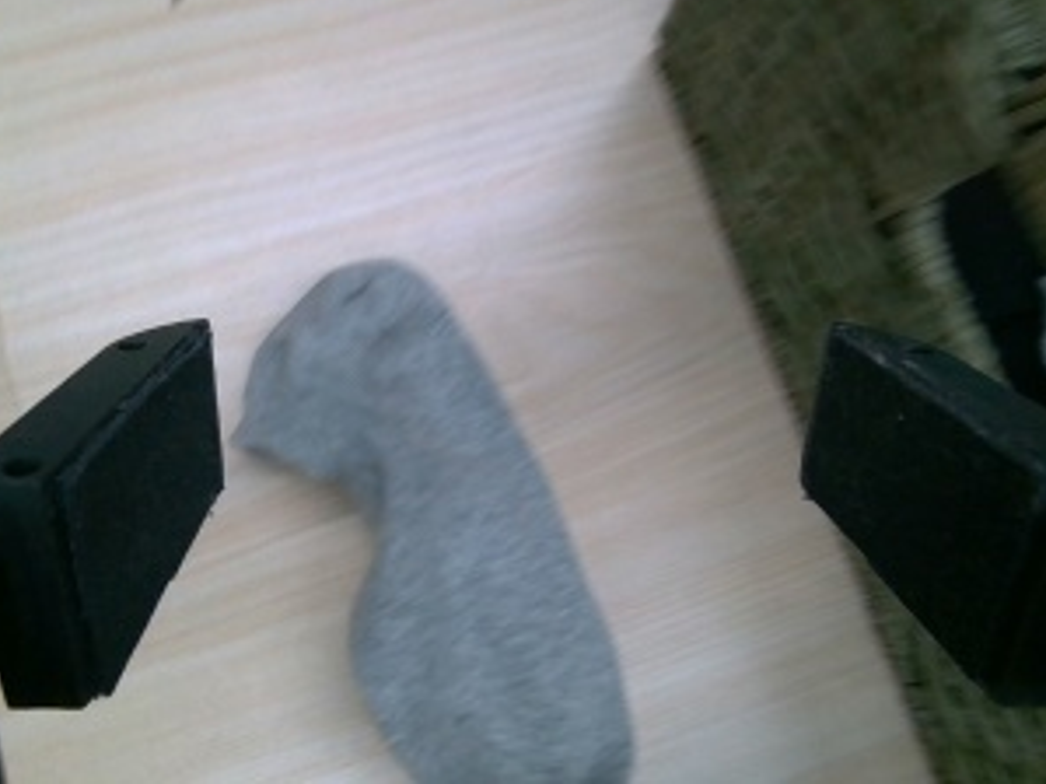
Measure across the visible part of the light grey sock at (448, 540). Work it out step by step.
Physical size ≈ 5.3 cm
Endpoints: (367, 581), (549, 490)
Apparent size = √((549 - 367)² + (581 - 490)²) = 203 px
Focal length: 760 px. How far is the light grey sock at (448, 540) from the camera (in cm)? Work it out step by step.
Depth = focal length · physical size / apparent size = 760 · 5.3 / 203 = 19.8 cm
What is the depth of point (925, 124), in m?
0.138
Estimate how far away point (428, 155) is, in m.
0.226
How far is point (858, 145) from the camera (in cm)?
15.7
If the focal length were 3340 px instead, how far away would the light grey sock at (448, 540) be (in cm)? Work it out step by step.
Depth = focal length · physical size / apparent size = 3340 · 5.3 / 203 = 87.2 cm
